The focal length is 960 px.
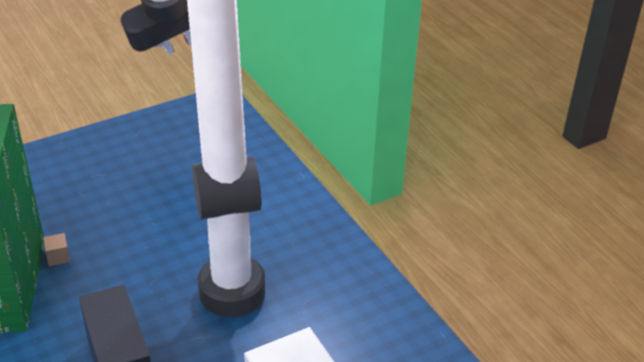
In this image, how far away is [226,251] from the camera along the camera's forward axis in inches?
43.48

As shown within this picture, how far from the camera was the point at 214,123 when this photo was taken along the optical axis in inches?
39.56

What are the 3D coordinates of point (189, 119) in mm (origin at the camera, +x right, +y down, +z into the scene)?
(-204, -95, 1466)

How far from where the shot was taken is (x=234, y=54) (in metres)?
0.975

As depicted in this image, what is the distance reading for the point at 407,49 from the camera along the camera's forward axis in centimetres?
214.8

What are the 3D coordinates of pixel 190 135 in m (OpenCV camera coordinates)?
(-0.198, -0.069, 1.435)

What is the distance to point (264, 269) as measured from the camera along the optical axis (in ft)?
4.001

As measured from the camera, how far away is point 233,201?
1.049 metres

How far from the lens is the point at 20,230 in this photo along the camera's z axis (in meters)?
1.114

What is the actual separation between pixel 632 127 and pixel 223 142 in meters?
1.933

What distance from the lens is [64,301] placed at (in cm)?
116.9

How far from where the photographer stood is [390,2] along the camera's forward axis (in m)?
2.041

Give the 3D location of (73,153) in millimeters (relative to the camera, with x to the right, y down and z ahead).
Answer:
(-363, -40, 1394)
